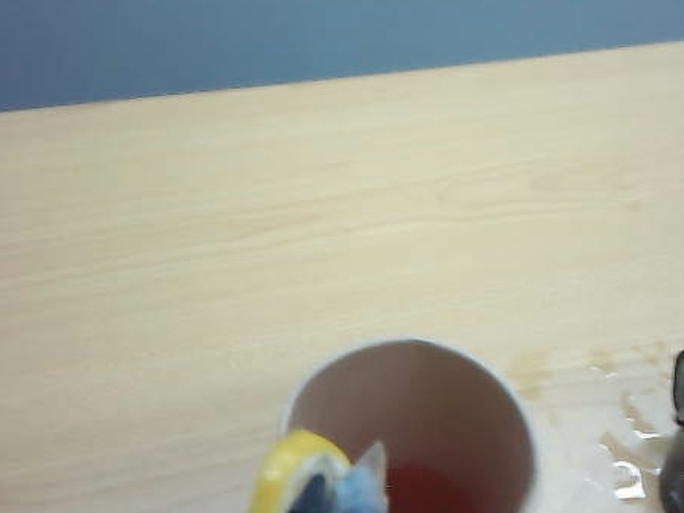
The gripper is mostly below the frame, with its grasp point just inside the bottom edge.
Identify whether the paper cup at (408,461) is left or right of the gripper in the image.
Answer: Right
Along the approach direction, how far is the paper cup at (408,461) past the fingertips?
Answer: 11.3 centimeters
